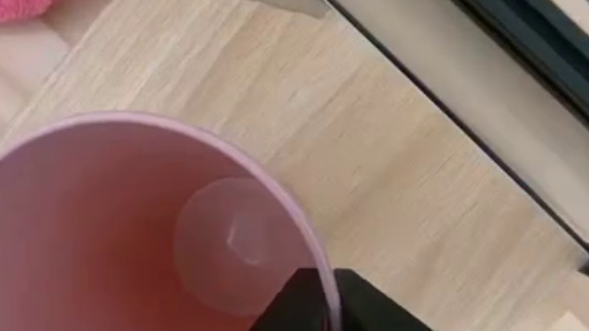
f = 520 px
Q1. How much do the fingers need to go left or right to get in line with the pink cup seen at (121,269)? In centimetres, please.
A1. 5.9 left

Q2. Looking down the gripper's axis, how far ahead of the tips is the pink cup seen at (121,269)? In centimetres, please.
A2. 4.3

